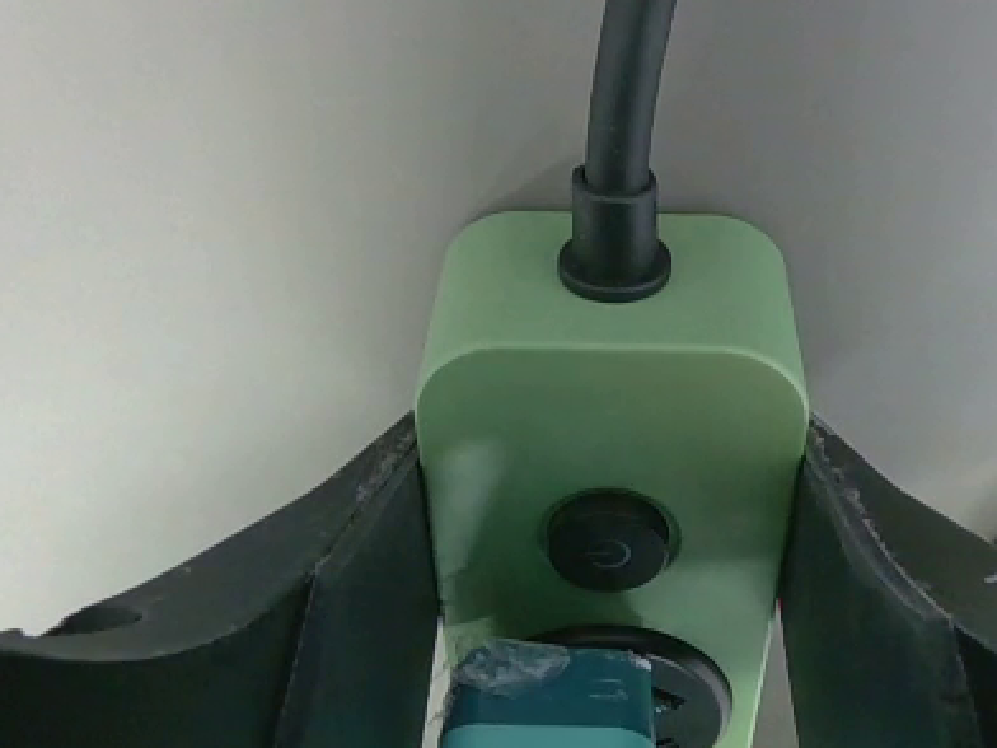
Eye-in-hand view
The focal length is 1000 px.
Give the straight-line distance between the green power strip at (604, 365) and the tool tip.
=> Approx. 3.9cm.
